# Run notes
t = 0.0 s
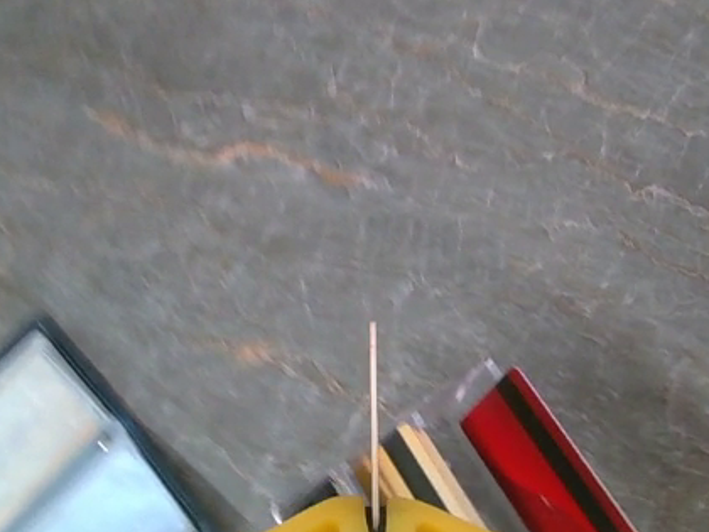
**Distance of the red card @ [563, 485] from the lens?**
21.6 centimetres

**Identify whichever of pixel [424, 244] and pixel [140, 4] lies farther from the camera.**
pixel [140, 4]

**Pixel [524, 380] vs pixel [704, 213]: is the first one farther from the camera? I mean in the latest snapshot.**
no

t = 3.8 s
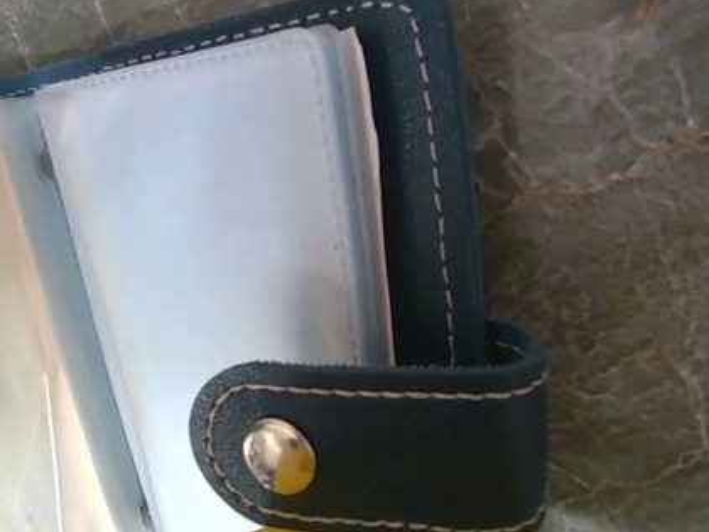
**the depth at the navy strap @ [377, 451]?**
7.2 centimetres

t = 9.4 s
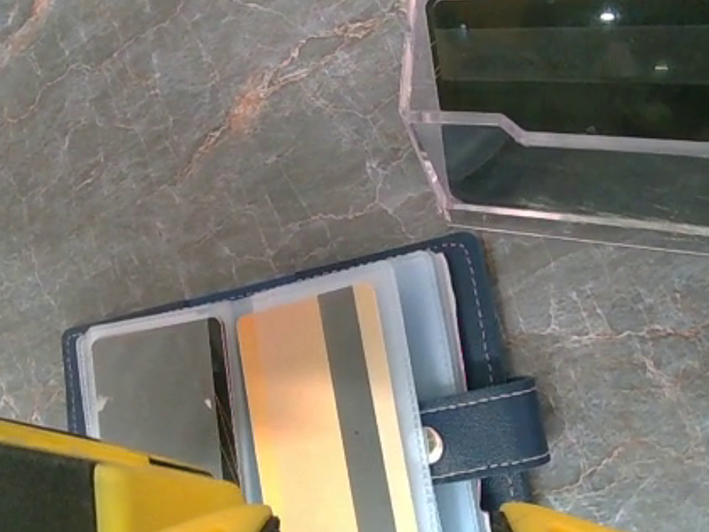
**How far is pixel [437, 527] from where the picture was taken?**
17.1 centimetres

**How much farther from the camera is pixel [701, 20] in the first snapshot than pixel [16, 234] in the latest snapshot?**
7.3 centimetres

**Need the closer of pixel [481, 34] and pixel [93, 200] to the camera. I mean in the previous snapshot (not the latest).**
pixel [481, 34]

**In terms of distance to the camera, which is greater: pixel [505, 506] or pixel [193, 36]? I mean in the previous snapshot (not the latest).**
pixel [193, 36]

